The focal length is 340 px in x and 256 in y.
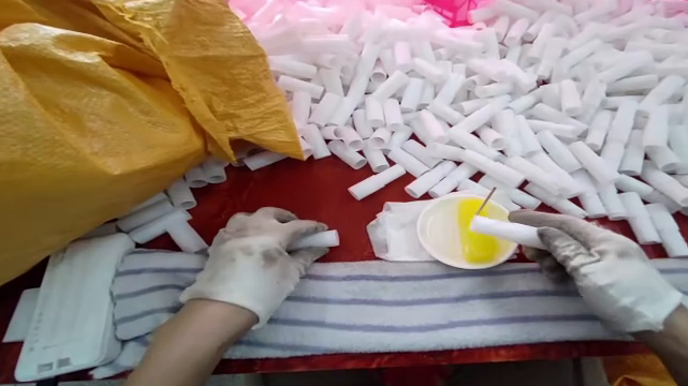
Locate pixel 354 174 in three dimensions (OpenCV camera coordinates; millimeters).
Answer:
(15, -30, 416)

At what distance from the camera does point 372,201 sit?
1.286ft

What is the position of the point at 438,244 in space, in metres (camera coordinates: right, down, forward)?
(0.096, 0.068, 0.336)

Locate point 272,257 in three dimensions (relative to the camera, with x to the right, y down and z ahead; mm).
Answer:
(-55, 68, 293)

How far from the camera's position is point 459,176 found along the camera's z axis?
375mm

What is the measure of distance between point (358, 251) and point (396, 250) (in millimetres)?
41

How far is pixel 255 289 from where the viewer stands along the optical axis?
278 millimetres

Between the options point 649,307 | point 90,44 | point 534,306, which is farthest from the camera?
point 534,306

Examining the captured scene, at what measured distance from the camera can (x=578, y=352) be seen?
286 mm

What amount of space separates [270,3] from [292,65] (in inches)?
7.57

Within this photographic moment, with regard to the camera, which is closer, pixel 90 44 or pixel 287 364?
pixel 90 44

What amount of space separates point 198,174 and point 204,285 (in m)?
0.198

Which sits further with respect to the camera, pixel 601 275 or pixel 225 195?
pixel 225 195

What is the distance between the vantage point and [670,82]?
346 millimetres

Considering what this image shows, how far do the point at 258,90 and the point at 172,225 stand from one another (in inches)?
8.46

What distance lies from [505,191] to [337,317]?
0.233 meters

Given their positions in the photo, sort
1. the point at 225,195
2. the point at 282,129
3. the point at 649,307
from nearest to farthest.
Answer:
the point at 649,307 → the point at 282,129 → the point at 225,195

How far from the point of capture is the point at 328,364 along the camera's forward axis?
315 millimetres

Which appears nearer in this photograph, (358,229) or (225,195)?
(358,229)

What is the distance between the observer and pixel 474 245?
0.314m

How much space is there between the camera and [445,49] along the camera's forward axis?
1.412 feet

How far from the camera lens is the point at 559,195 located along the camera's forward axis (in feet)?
1.109

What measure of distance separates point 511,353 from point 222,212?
0.344 metres
